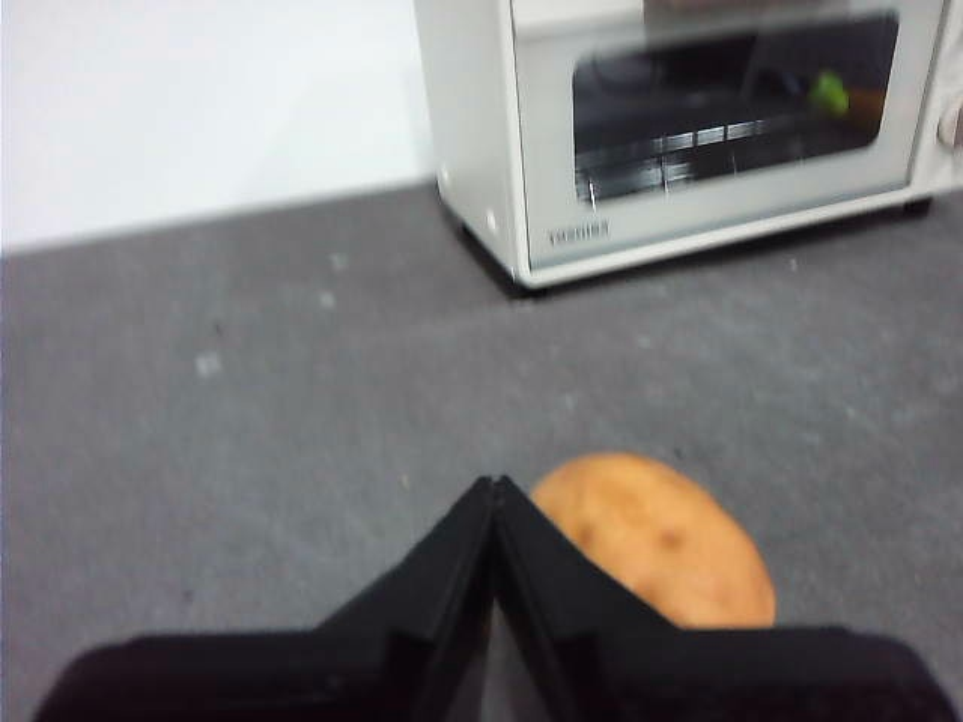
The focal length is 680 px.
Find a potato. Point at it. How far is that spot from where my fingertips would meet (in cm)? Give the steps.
Where the fingertips would meet: at (498, 526), depth ≈ 12.3 cm
Potato: at (655, 536), depth ≈ 20.8 cm
Forward = object depth − fingertip depth = 20.8 − 12.3 = 8.5 cm
Right of the fingertips ≈ 4.8 cm
Down from the fingertips ≈ 2.3 cm
Distance = √(forward² + right² + down²) = √(8.5² + 4.8² + 2.3²) = 10.0 cm
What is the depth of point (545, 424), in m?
0.350
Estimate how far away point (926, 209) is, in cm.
52.7
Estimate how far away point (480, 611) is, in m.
0.106
